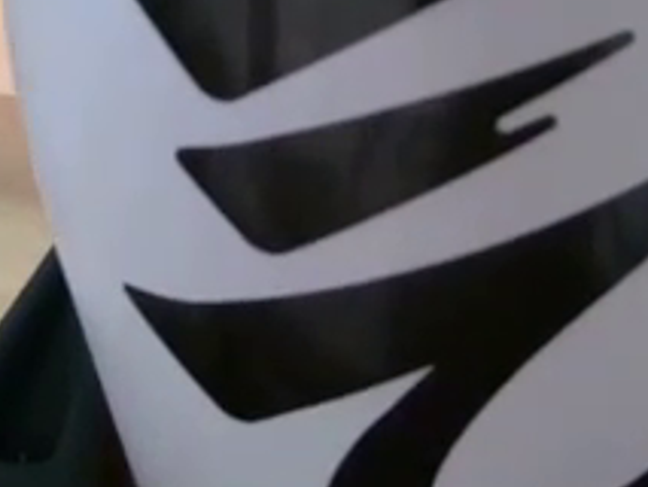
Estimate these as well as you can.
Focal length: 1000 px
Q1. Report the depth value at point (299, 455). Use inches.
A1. Its depth is about 2.8 in.

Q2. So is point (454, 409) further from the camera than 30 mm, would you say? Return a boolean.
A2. True

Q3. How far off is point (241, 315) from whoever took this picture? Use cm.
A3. The camera is 6.7 cm from point (241, 315).

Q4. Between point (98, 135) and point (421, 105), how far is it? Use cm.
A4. Just about 2.2 cm.

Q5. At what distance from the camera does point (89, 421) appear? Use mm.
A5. Depth: 86 mm.

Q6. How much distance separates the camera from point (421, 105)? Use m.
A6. Approximately 0.057 m.

